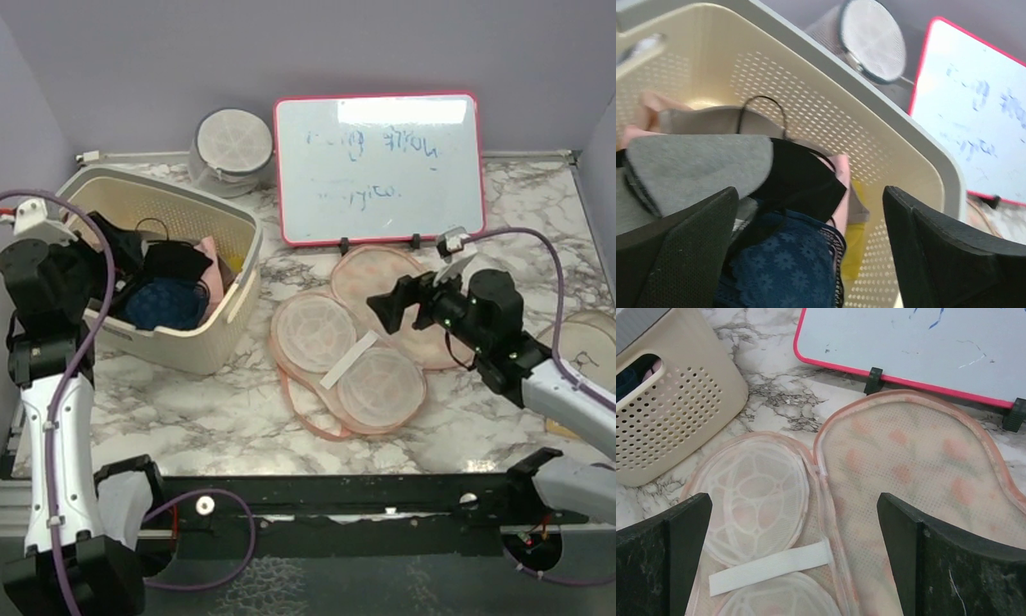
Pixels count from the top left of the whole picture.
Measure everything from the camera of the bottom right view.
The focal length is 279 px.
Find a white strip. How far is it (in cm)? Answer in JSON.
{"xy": [769, 568], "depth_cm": 29.9}
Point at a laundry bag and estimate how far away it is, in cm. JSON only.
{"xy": [916, 475], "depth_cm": 29.7}
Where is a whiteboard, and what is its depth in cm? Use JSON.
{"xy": [941, 346], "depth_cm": 29.3}
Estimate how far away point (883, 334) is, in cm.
32.0
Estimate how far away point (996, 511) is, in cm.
26.1
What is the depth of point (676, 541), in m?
0.11
